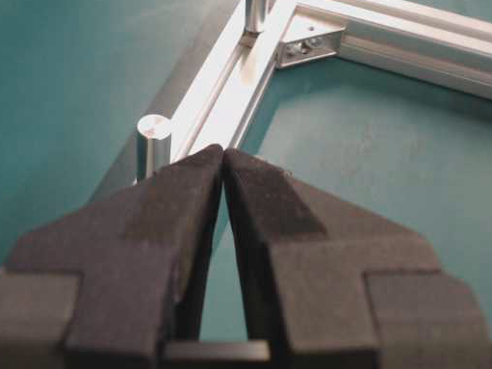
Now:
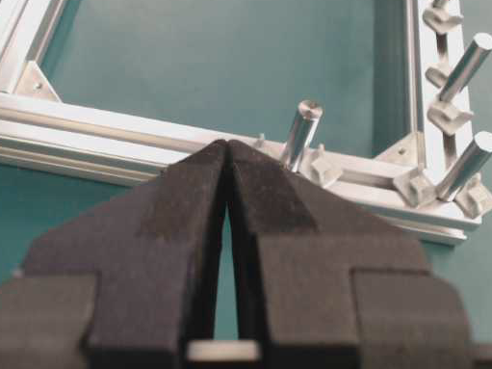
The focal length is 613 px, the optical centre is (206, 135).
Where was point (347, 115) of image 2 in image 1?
out of view
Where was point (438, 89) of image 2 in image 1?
out of view
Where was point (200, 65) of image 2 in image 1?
out of view
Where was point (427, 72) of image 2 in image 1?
out of view
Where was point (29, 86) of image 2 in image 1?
out of view
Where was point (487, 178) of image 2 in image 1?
out of view
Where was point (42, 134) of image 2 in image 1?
out of view
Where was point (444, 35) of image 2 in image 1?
out of view
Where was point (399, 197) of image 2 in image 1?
out of view
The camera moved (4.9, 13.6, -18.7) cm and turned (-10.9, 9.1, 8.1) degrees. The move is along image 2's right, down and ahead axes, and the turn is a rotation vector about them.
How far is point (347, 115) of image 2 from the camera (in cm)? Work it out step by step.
In image 1: out of view, so can't triangulate
Estimated depth ~ 39.7 cm
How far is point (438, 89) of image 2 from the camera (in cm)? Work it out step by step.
In image 1: out of view, so can't triangulate
Estimated depth ~ 38.2 cm
